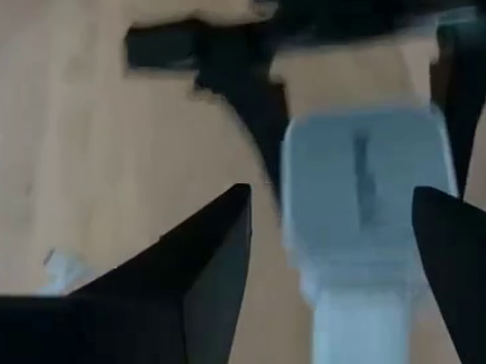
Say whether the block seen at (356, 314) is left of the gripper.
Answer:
no
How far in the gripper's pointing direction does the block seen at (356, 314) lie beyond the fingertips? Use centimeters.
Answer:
about 1.7 cm
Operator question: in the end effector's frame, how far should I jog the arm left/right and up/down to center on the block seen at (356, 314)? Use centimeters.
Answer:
right by 1.2 cm and down by 5.1 cm
